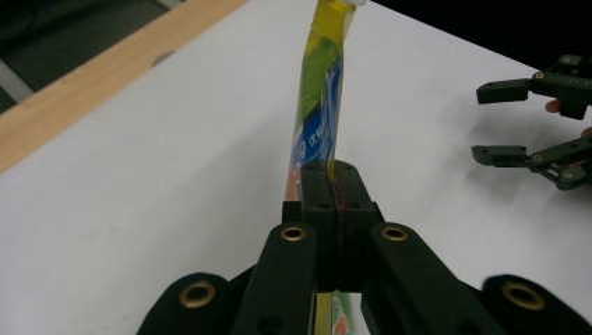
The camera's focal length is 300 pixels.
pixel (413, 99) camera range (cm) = 32.7
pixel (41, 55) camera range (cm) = 123.0
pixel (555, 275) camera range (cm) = 24.1
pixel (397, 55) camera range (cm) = 36.1
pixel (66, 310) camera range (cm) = 21.9
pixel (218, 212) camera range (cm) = 25.9
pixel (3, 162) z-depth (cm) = 29.2
